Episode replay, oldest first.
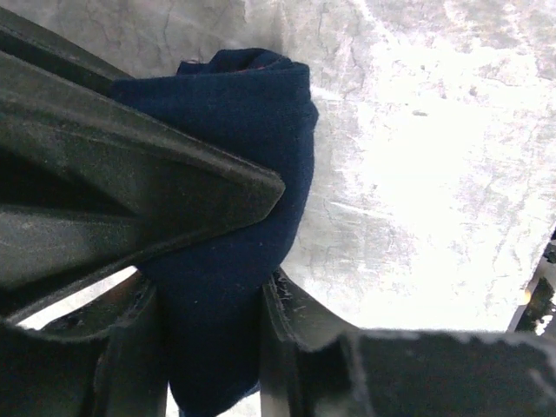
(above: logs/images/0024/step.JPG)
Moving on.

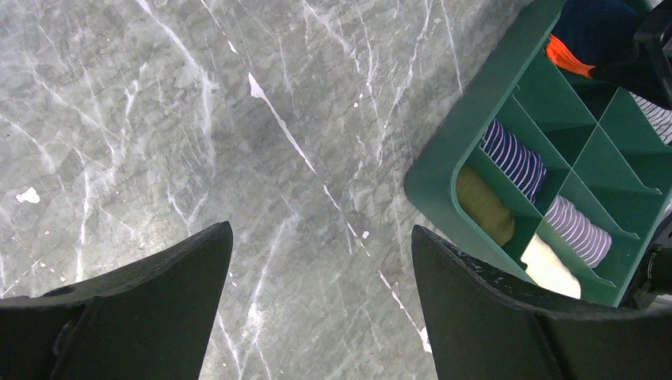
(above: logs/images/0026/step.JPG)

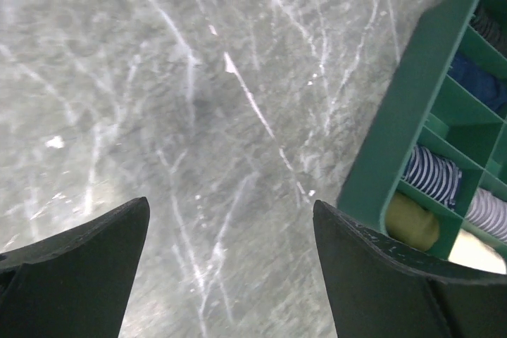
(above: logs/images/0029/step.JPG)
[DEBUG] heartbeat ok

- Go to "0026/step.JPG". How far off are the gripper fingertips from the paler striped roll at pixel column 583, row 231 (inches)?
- 13.0 inches
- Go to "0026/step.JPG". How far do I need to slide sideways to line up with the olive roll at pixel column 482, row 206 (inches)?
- 5.5 inches to the right
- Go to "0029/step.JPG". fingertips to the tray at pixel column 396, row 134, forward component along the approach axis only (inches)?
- 5.6 inches
